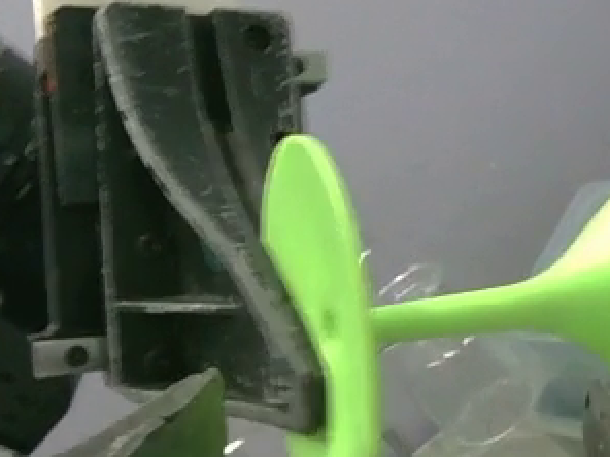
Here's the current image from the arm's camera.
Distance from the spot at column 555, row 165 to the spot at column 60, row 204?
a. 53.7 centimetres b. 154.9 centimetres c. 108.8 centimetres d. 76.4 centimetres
d. 76.4 centimetres
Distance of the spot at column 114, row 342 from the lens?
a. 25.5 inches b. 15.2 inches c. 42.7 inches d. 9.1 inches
d. 9.1 inches
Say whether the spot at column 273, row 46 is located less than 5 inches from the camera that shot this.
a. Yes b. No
b. No
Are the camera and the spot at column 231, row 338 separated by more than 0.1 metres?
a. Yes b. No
a. Yes
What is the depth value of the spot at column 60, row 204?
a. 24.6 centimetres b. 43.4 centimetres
a. 24.6 centimetres
